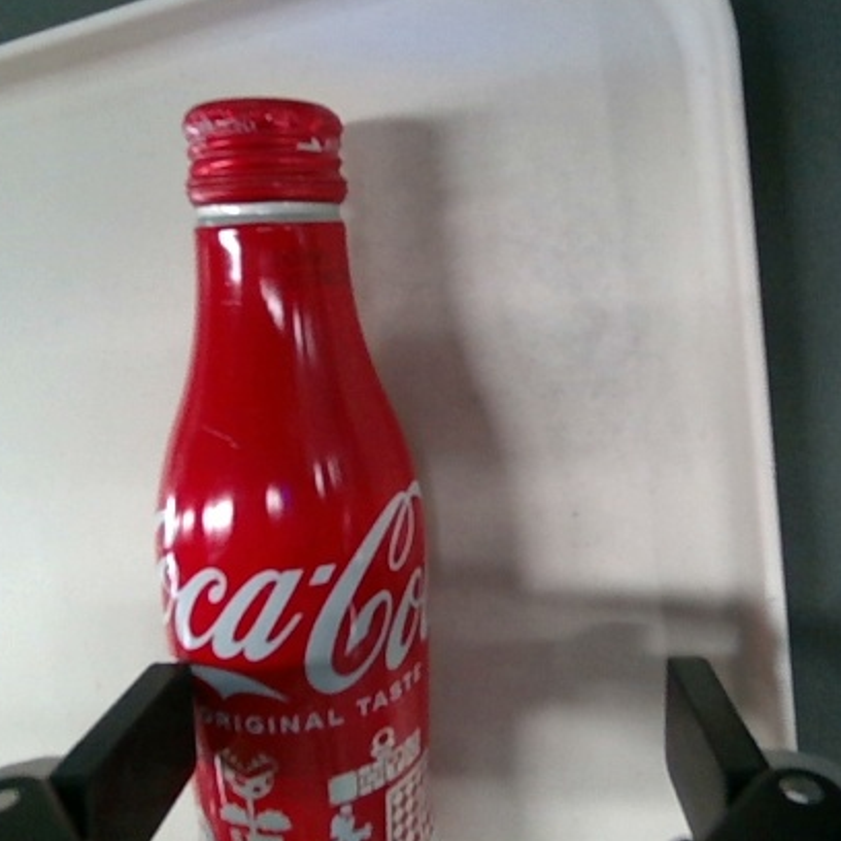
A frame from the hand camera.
- If a gradient fades the image to black at its top edge, which of the red cap at (254, 147) or the bottle at (291, 553) would be dimmed more?
- The red cap
- Of left or right, which half of the picture lacks the bottle at (291, 553)?
- Right
